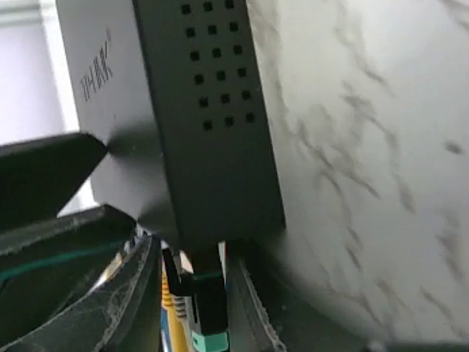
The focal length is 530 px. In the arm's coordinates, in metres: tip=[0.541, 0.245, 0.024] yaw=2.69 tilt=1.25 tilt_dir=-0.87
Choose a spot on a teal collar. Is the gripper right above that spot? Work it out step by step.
Teal collar: at (210, 344)
Going straight down, the gripper lands at: (193, 247)
Error right in the picture ≈ 0.014 m
Error up in the picture ≈ -0.023 m
Picture right, in the arm's axes = (cos(yaw), sin(yaw)) = (cos(2.69), sin(2.69)) = (-0.900, 0.436)
Picture up, in the arm's axes = (-sin(yaw), cos(yaw)) = (-0.436, -0.900)
Move = error right * picture right + error up * picture up = 0.014 * (-0.900, 0.436) + (-0.023) * (-0.436, -0.900) = (-0.003, 0.027) m
Target = tip + move = (0.541, 0.245) + (-0.003, 0.027) = (0.538, 0.272) m
Length of the move = sqrt((-0.003)^2 + 0.027^2) = 0.027 m
Lined up (within 0.02 m)? 0.027 >= 0.02, so no
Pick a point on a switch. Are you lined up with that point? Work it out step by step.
Switch: at (189, 50)
Going straight down, the gripper lands at: (193, 247)
Error right in the picture ≈ 0.008 m
Error up in the picture ≈ 0.057 m
Picture right, in the arm's axes = (cos(yaw), sin(yaw)) = (cos(2.69), sin(2.69)) = (-0.900, 0.436)
Picture up, in the arm's axes = (-sin(yaw), cos(yaw)) = (-0.436, -0.900)
Move = error right * picture right + error up * picture up = 0.008 * (-0.900, 0.436) + 0.057 * (-0.436, -0.900) = (-0.032, -0.048) m
Target = tip + move = (0.541, 0.245) + (-0.032, -0.048) = (0.509, 0.197) m
Length of the move = sqrt((-0.032)^2 + (-0.048)^2) = 0.058 m
Lined up (within 0.02 m)? 0.058 >= 0.02, so no
